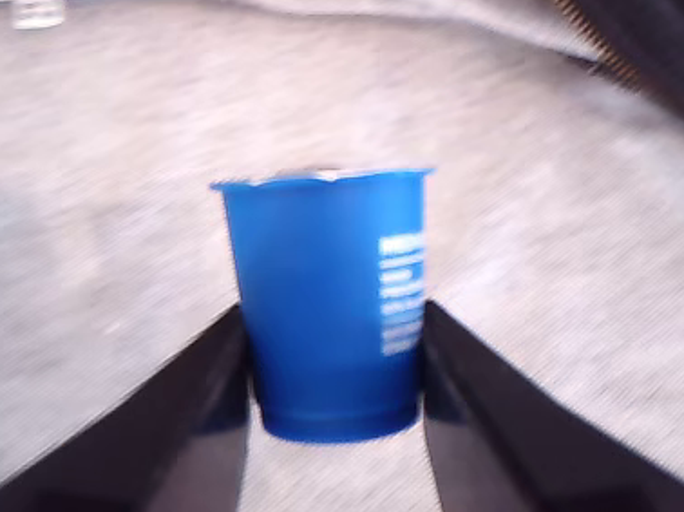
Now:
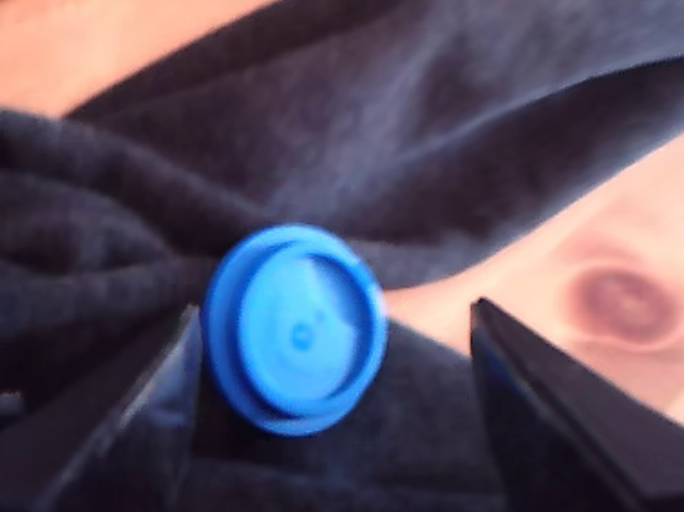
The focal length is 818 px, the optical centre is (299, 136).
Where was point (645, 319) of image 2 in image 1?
out of view
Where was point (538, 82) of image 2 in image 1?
out of view
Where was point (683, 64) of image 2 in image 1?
out of view
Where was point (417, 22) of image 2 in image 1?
out of view
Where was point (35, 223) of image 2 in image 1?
out of view
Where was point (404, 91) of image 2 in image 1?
out of view
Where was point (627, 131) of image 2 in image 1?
out of view
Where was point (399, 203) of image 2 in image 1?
out of view
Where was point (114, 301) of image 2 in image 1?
out of view
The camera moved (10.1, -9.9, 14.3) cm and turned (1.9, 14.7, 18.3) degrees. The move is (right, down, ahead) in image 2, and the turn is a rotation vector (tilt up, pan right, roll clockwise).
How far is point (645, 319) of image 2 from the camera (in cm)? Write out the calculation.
Match in image 1: out of view, so can't triangulate
Depth ≈ 20.1 cm
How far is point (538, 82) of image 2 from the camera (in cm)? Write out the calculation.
Match in image 1: out of view, so can't triangulate
Depth ≈ 17.5 cm
